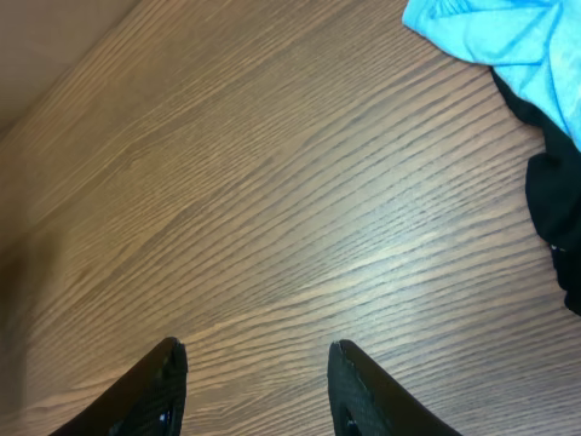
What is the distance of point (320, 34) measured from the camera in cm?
35.3

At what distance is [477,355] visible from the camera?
0.291m

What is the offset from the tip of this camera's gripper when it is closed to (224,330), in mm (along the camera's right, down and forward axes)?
(-55, 72, 276)

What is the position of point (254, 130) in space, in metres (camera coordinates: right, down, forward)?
(-0.035, -0.083, 0.371)

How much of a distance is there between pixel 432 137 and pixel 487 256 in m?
0.097

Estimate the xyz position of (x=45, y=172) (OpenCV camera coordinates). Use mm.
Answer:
(-321, -60, 485)

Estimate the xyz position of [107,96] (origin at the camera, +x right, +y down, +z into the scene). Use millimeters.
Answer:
(-220, -146, 450)

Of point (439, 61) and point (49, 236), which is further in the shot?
point (49, 236)

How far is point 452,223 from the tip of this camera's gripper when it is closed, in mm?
247

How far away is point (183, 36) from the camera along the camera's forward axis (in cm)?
41.2

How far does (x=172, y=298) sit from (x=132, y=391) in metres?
0.349

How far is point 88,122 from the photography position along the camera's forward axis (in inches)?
18.09

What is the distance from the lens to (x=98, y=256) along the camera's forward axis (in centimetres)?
43.8

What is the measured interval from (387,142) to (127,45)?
1.069 ft

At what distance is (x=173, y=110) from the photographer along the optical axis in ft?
1.346

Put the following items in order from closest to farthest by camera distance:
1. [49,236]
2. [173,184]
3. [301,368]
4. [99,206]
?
[301,368] < [173,184] < [99,206] < [49,236]

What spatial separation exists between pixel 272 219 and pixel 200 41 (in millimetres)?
207

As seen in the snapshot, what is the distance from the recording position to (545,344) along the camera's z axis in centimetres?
27.7

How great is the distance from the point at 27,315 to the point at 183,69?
37.3cm

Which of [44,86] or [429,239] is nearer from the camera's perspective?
[429,239]

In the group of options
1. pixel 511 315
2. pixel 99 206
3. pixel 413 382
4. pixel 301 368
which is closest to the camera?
pixel 511 315

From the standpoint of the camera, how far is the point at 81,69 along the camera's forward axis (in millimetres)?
470

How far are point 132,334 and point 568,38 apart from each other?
1.461 ft

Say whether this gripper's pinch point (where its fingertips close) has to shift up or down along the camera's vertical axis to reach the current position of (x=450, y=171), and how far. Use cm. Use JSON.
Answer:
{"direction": "up", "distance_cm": 7.0}

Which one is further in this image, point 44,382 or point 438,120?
point 44,382

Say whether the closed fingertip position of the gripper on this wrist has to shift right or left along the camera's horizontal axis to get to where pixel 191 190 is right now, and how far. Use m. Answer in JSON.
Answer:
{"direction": "left", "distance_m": 0.093}

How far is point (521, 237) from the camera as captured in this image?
28.6 cm
